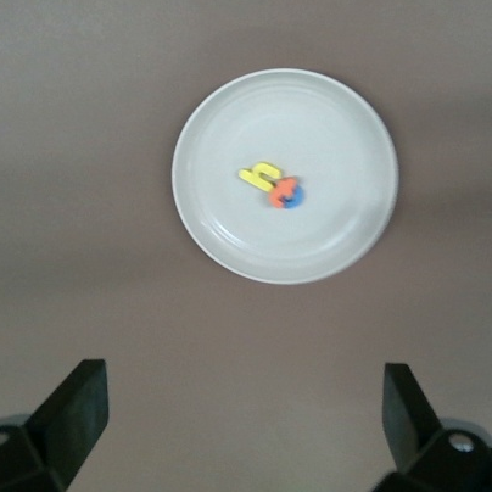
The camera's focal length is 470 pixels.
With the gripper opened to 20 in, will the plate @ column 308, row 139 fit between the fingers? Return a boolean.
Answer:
true
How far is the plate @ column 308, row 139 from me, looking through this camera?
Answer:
Approximately 16.7 in.
